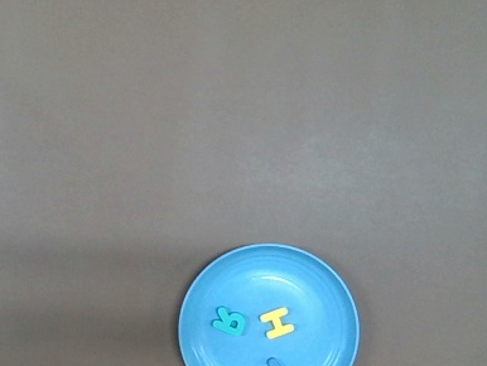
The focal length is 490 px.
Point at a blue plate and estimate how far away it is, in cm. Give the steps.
Position in the image: (268, 314)
Edge pixels: (179, 331), (358, 331)
Span in pixels = 358 - 179 = 179 px
Real span ~ 19.7 cm
Depth = focal length * real span / span in pixels = 490 * 19.7 / 179 = 53.9 cm
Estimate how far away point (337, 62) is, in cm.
52.9
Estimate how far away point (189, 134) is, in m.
0.550
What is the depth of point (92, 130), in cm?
55.9
